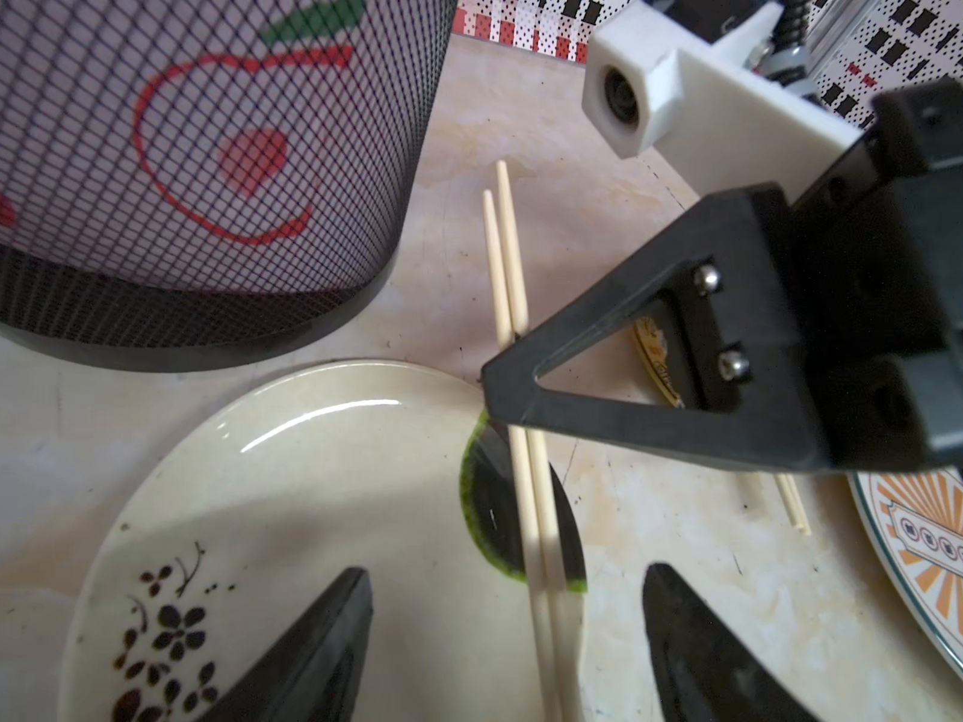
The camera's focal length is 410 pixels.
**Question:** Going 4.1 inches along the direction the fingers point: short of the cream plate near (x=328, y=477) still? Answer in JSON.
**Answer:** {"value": false}

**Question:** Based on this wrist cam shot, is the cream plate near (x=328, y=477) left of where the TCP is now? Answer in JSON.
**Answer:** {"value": true}

